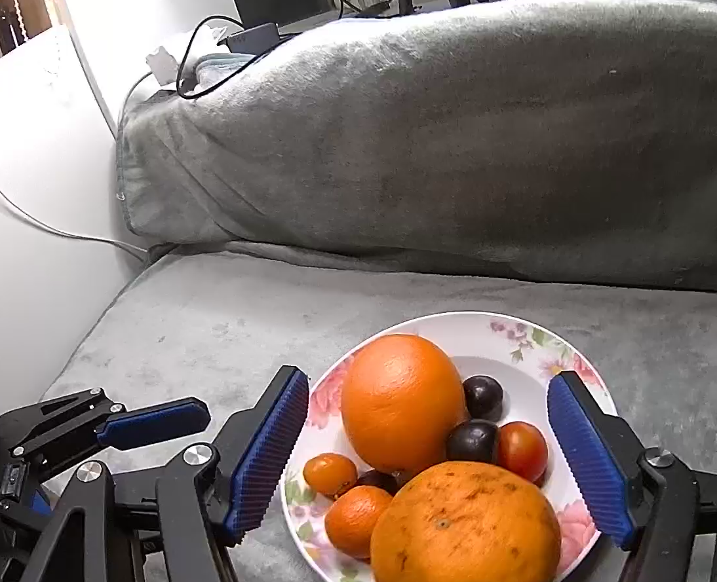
**Question:** The spot at pixel column 158, row 477 is less than 3.8 centimeters from camera, true? (yes/no)
**Answer:** no

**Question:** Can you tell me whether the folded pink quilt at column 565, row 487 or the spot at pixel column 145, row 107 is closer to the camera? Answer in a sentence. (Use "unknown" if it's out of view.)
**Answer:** unknown

**Question:** Give me the direct distance from the spot at pixel column 445, row 328 to the spot at pixel column 578, row 205. Tell me briefly.
**Answer:** About 11.6 centimeters.

